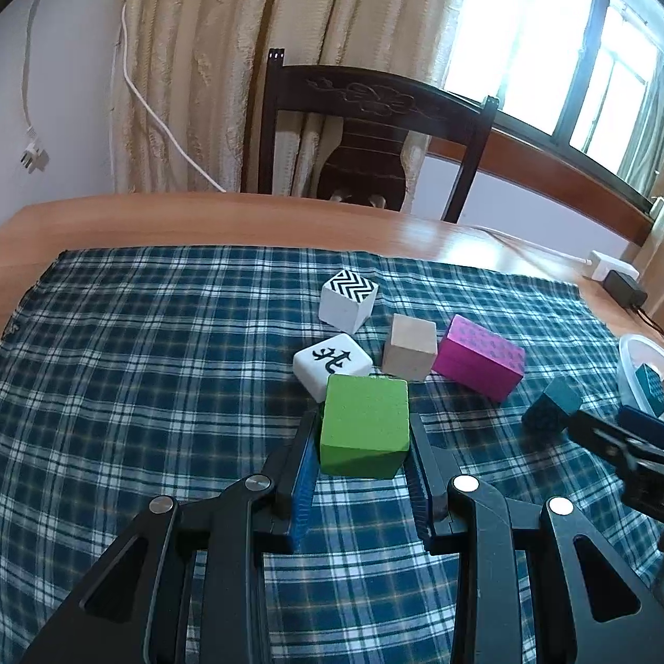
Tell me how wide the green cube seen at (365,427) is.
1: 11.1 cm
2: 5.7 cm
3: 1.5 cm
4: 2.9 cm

4: 2.9 cm

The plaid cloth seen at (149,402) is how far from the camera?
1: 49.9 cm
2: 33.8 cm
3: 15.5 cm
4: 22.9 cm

3: 15.5 cm

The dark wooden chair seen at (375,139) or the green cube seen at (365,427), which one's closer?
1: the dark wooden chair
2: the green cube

2: the green cube

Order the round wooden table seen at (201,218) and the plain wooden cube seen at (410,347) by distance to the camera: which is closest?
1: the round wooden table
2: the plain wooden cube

2: the plain wooden cube

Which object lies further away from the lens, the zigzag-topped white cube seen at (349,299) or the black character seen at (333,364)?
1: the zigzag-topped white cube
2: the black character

1: the zigzag-topped white cube

